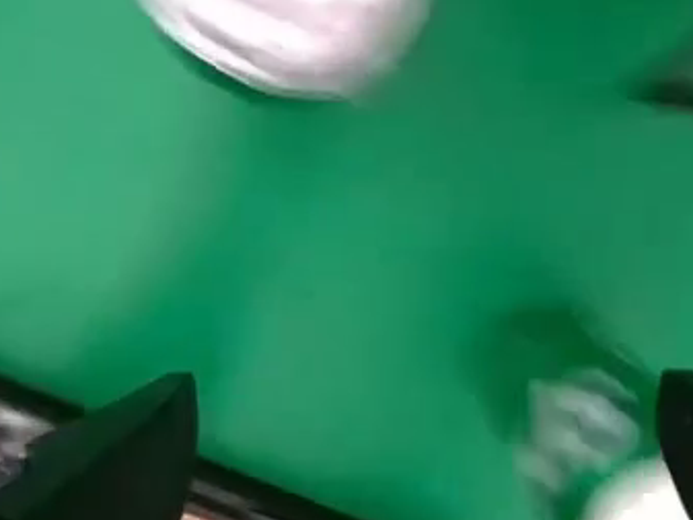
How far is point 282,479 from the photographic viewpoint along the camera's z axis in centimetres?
32.3

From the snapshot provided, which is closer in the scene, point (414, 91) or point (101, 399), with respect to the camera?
point (414, 91)

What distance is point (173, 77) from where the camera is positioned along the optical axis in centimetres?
26.3

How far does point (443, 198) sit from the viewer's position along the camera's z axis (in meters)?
0.286

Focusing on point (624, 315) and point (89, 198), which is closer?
point (89, 198)

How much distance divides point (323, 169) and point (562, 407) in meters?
0.132

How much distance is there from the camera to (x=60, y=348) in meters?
0.294

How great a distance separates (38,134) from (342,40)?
17.0 centimetres

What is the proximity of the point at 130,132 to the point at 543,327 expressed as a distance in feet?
0.655

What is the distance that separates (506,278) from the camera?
0.299 m

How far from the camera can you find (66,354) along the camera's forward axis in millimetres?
296

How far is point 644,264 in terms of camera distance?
30.2 cm

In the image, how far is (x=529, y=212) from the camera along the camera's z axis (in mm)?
291

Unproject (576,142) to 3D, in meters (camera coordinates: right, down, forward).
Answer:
(0.097, -0.049, 0.283)

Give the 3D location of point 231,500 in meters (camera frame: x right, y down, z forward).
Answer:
(-0.055, 0.114, 0.310)

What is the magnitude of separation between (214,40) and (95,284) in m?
0.173

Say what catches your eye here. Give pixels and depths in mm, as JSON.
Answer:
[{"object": "green can", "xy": [576, 424], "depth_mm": 219}]

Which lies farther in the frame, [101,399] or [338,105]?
[101,399]
